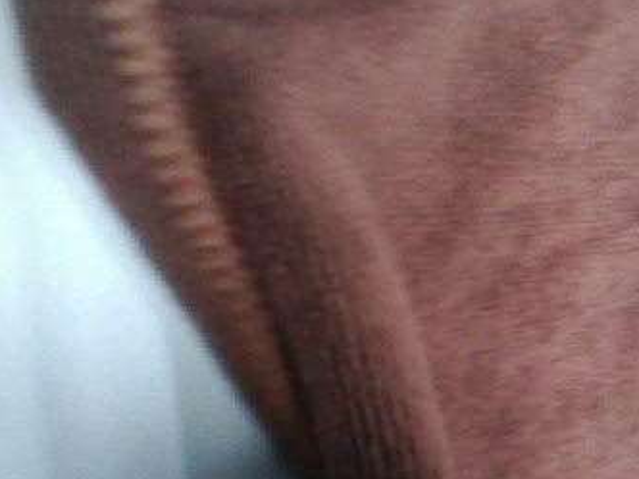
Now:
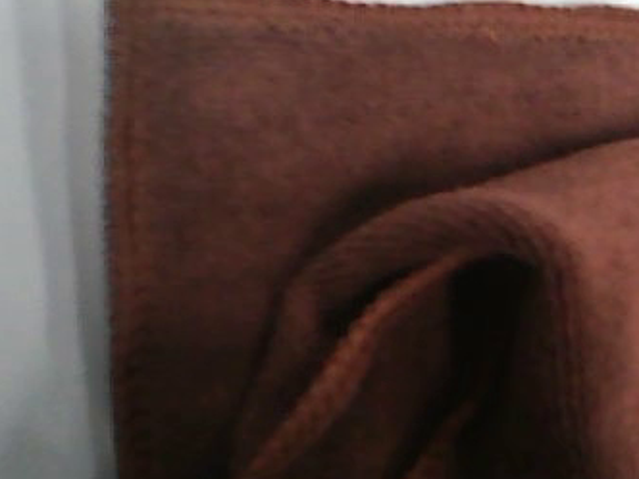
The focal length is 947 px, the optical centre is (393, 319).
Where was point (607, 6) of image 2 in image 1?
out of view
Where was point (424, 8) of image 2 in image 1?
out of view
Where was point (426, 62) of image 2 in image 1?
out of view
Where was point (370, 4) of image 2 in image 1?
out of view
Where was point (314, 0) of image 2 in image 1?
out of view
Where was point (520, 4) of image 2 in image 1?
out of view
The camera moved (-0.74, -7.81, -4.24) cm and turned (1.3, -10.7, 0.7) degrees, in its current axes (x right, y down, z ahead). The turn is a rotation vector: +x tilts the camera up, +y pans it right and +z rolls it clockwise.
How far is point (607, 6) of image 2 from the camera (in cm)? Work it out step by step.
In image 1: out of view, so can't triangulate
Estimated depth ≈ 15.6 cm
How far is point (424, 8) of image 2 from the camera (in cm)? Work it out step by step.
In image 1: out of view, so can't triangulate
Estimated depth ≈ 13.9 cm
